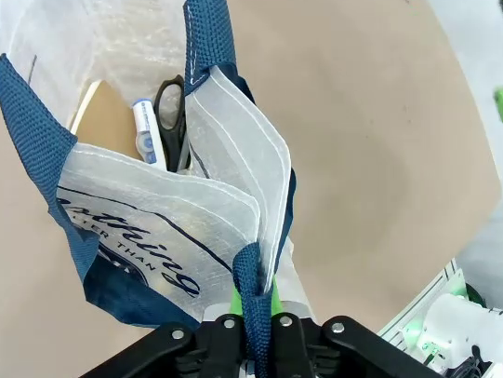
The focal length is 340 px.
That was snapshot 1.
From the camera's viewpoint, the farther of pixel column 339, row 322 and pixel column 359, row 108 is pixel column 359, row 108.
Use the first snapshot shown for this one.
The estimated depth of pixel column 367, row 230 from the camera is 45.3 cm.
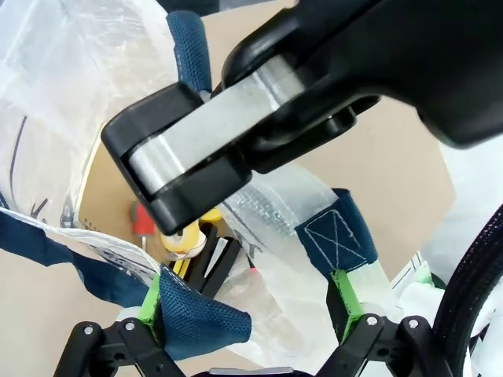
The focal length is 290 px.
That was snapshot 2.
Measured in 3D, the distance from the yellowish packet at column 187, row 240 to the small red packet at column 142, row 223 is 6.4 cm.
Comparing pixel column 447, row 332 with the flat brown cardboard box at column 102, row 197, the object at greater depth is the flat brown cardboard box at column 102, row 197.
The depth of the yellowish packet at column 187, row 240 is 35.2 cm.
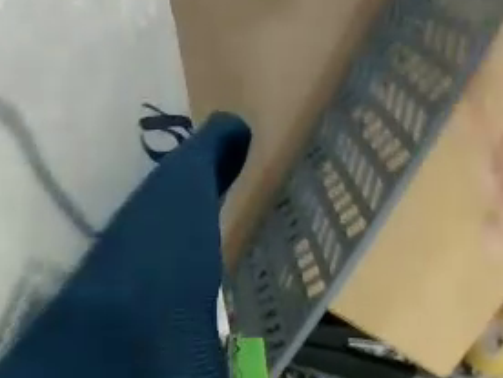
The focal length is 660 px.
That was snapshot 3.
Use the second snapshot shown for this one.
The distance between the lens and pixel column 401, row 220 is 51.6 cm.
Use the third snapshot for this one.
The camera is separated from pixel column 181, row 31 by 34.6 cm.
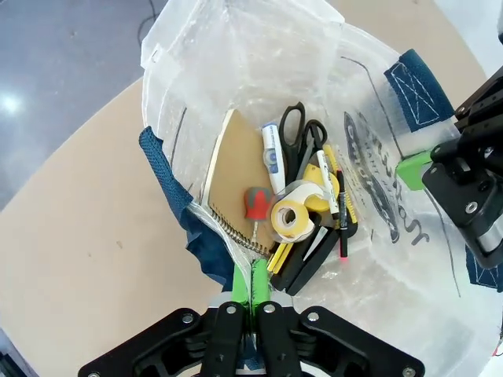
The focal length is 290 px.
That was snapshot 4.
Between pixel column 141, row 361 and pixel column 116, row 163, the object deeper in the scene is pixel column 116, row 163.
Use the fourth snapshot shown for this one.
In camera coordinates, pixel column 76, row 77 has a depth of 121.5 cm.
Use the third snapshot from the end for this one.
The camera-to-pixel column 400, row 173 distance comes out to 52.5 cm.
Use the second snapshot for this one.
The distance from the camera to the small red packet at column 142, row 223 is 35.0 cm.
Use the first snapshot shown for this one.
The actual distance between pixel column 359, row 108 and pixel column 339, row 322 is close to 40.5 cm.
